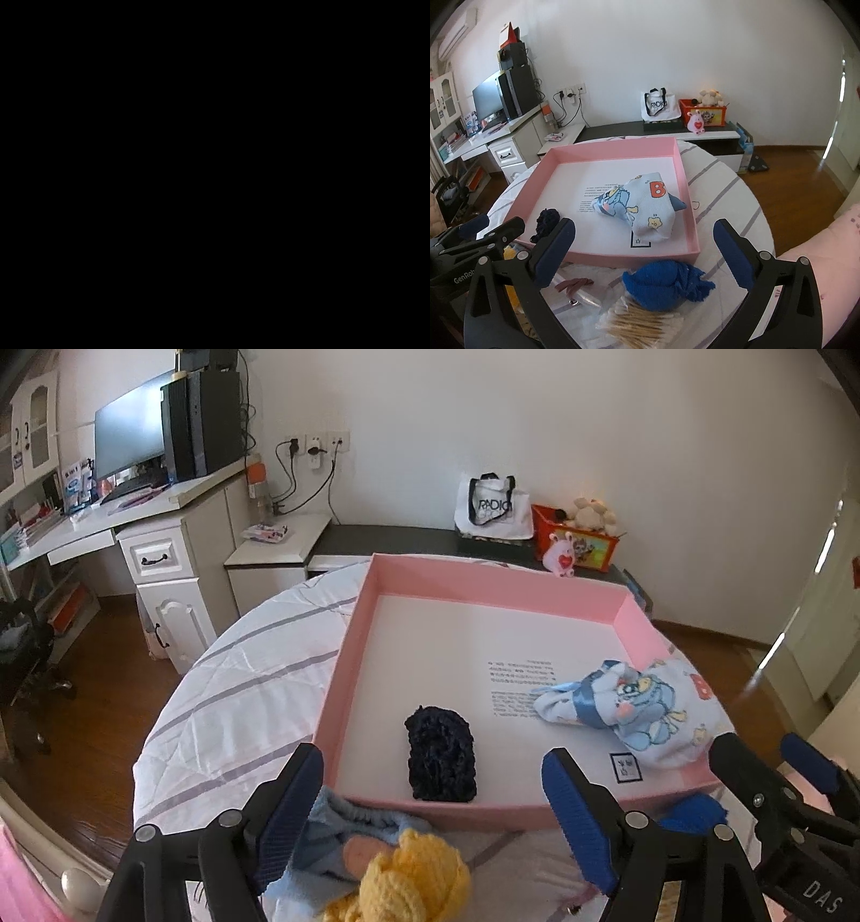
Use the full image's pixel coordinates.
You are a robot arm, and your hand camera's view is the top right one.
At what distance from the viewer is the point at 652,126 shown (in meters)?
1.139

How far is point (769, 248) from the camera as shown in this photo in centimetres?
16.0

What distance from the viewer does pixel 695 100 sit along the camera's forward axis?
111.1 cm

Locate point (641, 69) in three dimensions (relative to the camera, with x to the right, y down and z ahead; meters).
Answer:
(-0.012, -0.754, 1.027)

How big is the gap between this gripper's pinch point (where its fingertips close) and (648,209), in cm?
3.0

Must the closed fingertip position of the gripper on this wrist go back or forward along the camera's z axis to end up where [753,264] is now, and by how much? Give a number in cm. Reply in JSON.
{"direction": "back", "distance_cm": 7.4}

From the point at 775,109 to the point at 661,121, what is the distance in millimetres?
1193

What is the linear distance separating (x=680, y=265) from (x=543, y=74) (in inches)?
58.65

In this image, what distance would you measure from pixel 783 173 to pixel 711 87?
1.105m

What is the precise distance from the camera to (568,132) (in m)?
1.202

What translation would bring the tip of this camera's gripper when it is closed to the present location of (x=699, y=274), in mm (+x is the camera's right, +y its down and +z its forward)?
(56, 65, 8)

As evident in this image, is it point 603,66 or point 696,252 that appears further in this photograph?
point 603,66

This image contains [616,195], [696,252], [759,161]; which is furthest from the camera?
[759,161]

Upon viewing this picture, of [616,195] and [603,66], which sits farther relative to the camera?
[603,66]

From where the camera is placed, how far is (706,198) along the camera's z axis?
0.243 m

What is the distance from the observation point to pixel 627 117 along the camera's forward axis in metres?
1.278

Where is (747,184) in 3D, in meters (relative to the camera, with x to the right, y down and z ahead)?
(0.870, 0.089, 1.168)

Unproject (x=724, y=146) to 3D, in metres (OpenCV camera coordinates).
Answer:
(0.595, -0.196, 1.082)

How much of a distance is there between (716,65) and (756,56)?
0.416 m

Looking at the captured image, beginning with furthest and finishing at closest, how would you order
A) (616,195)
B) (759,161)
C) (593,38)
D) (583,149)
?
(759,161) > (593,38) > (583,149) > (616,195)

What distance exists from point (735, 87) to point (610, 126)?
1.088m

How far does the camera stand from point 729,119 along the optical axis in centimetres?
126.0

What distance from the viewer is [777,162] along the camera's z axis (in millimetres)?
1330

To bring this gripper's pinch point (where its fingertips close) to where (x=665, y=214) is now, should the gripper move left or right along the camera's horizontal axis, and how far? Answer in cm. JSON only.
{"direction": "right", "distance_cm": 2.1}

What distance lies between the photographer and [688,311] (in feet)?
0.408

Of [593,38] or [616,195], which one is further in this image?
[593,38]

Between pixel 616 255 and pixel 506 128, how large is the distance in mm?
1130
